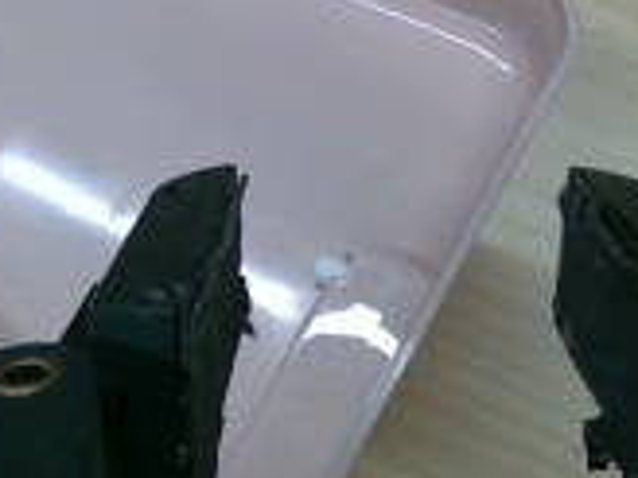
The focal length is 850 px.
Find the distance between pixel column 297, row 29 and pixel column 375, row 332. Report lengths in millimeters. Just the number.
81
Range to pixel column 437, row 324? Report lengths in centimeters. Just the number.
25.8
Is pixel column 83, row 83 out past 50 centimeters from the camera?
Nope.
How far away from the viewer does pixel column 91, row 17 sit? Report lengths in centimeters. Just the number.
20.9
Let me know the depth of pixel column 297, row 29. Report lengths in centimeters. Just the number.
20.1
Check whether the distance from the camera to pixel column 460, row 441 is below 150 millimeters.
Nope.
